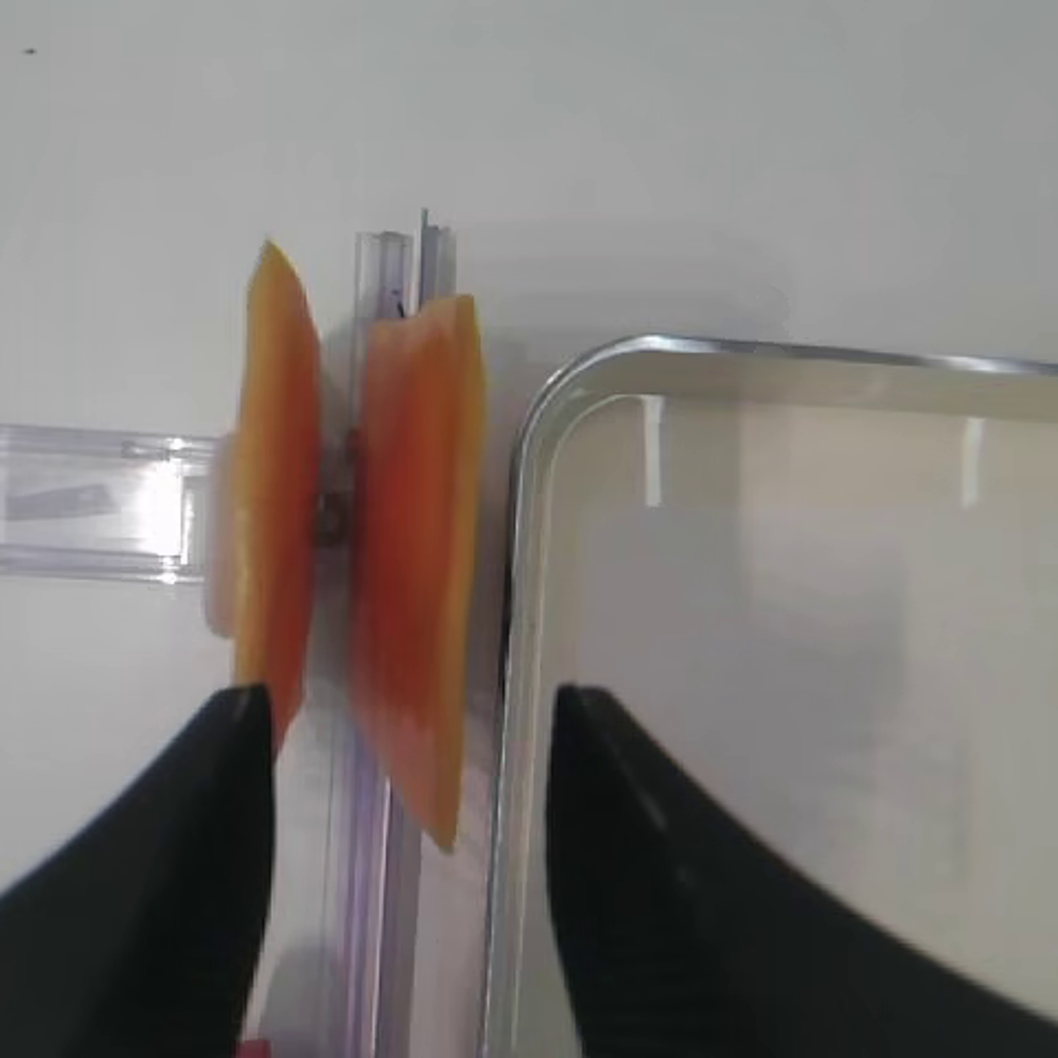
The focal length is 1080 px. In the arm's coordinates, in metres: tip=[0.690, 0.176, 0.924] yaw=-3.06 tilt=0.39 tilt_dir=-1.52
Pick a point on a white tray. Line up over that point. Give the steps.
White tray: pixel (521, 574)
Going straight down, the gripper lands at: (405, 665)
Error right in the picture ≈ 0.028 m
Error up in the picture ≈ 0.009 m
Picture right, in the arm's axes = (cos(yaw), sin(yaw)) = (cos(-3.06), sin(-3.06)) = (-0.997, -0.082)
Picture up, in the arm's axes = (-sin(yaw), cos(yaw)) = (0.082, -0.997)
Move = error right · picture right + error up · picture up = 0.028 · (-0.997, -0.082) + 0.009 · (0.082, -0.997) = (-0.027, -0.011) m
New position = tip + move = (0.690, 0.176) + (-0.027, -0.011) = (0.663, 0.165) m
Length of the move = √((-0.027)² + (-0.011)²) = 0.029 m
Lined up before the move (within 0.02 m)? 0.029 ≥ 0.02, so no
